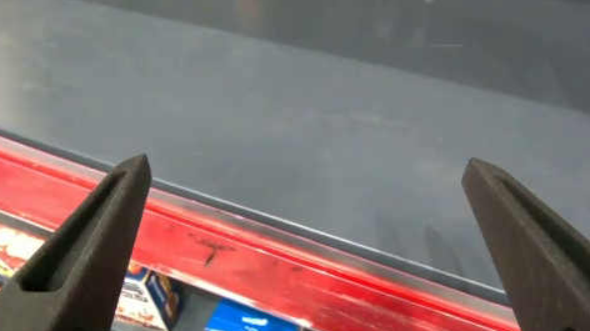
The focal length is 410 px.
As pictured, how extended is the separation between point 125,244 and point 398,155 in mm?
146

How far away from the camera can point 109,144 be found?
0.208 meters

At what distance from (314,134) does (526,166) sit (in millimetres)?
106

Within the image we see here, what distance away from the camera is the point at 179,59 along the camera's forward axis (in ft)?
0.832

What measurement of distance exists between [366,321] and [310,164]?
0.077m

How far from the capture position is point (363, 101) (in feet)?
0.768

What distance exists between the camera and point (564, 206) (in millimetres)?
193

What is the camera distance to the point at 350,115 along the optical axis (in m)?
0.227

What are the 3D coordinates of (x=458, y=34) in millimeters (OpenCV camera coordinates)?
(107, -86, 278)

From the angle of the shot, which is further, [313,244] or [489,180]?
[313,244]

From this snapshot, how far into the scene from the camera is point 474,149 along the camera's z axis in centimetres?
21.4

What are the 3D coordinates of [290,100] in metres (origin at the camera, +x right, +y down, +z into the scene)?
(-0.003, -0.036, 0.233)

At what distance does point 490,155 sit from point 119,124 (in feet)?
0.633

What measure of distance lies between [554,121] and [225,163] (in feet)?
0.583

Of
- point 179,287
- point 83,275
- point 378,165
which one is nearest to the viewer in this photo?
point 83,275

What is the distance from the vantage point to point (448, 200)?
7.60 inches

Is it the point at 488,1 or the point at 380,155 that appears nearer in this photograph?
the point at 380,155

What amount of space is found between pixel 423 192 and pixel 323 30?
13.6 centimetres

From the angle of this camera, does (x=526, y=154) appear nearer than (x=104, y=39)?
Yes

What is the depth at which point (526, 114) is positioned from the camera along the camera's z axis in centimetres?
23.1

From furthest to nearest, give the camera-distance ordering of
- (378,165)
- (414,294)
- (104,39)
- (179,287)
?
1. (179,287)
2. (104,39)
3. (378,165)
4. (414,294)

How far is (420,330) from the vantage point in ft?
0.570

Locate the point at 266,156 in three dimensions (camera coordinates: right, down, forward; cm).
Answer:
(-1.4, -0.4, 20.7)
